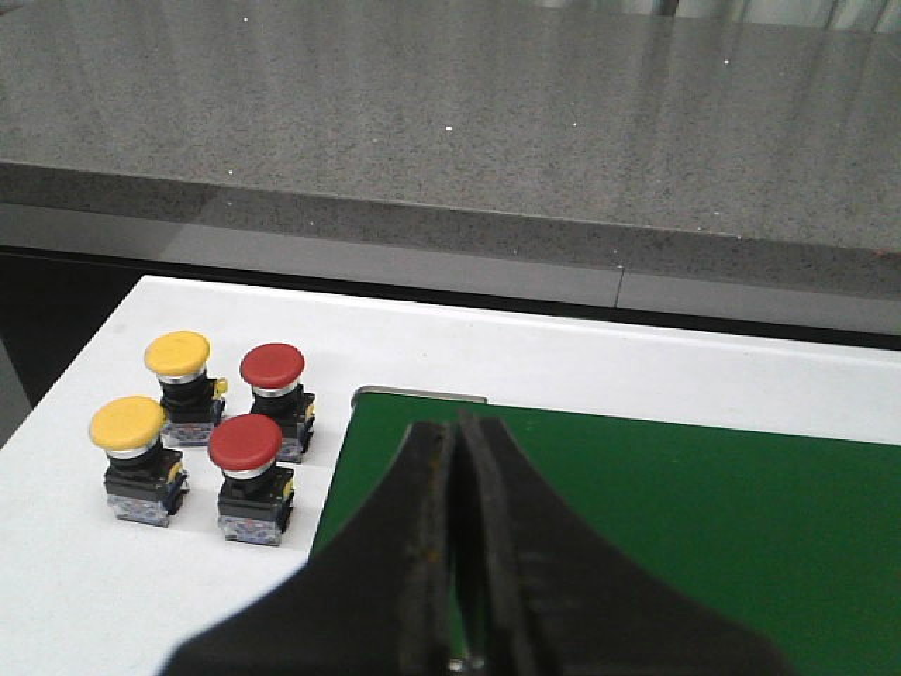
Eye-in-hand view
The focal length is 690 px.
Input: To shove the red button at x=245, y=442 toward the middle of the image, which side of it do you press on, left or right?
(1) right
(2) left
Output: 2
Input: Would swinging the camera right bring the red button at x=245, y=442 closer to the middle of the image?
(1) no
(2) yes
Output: 1
